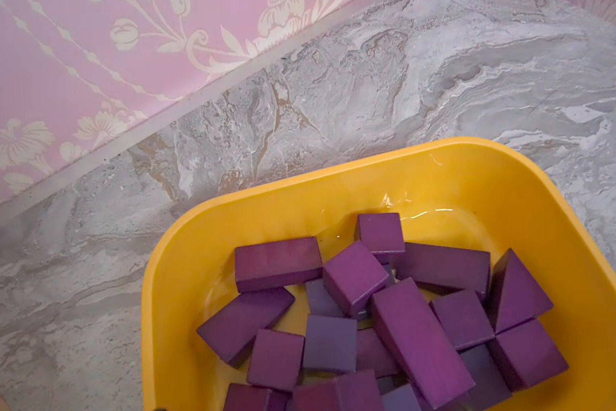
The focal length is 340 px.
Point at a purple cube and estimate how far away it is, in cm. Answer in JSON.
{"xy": [254, 312], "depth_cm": 22.6}
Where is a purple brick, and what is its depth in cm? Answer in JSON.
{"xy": [405, 324], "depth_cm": 19.6}
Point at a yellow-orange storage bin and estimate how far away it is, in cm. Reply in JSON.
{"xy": [469, 194], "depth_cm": 25.1}
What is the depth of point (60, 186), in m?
0.294
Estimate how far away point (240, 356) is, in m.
0.212
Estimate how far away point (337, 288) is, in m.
0.204
